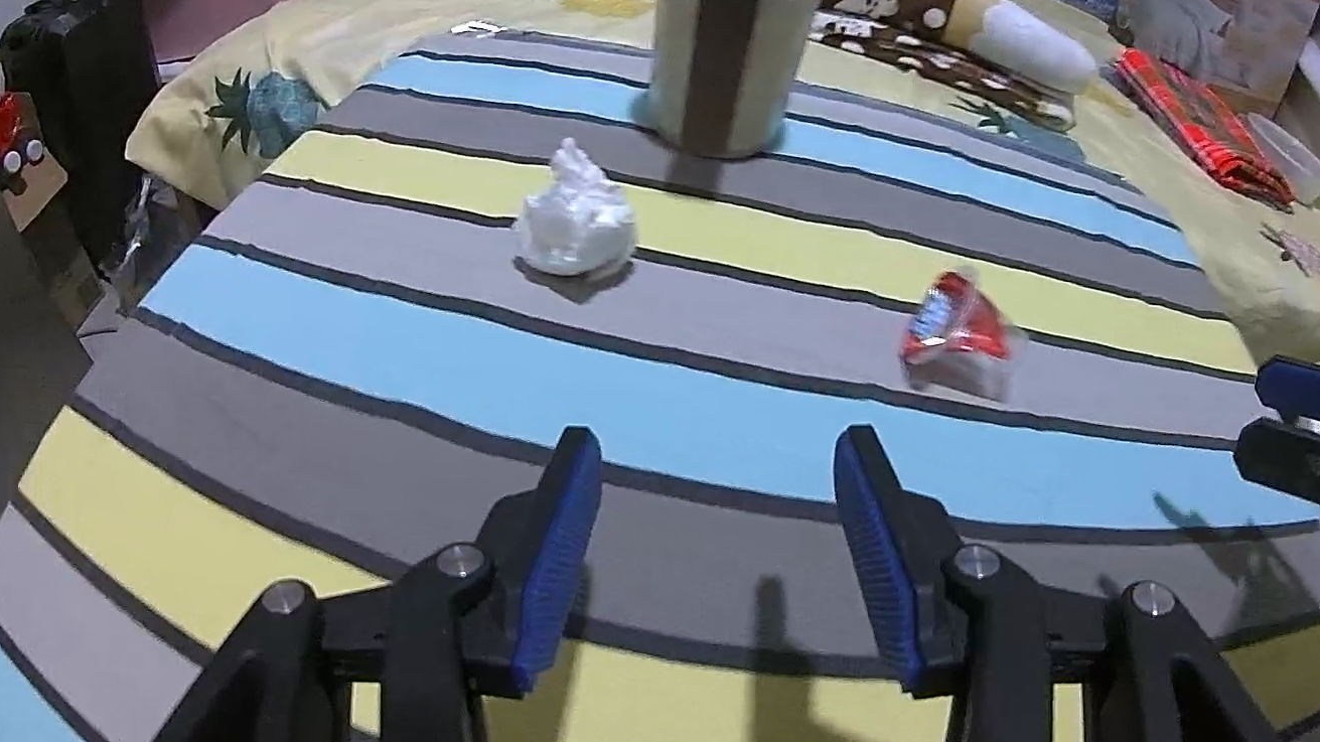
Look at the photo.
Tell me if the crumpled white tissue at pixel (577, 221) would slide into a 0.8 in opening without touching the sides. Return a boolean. false
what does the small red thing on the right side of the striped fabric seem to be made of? shiny, partly clear plastic
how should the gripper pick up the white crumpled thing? close the fingers gently around its middle, since it looks light and easy to squash.
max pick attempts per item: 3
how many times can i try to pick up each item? you can try up to 3 times per item.
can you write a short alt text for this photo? a black and blue two-fingered gripper reaches over a striped cloth with a few small items and a striped container on it.
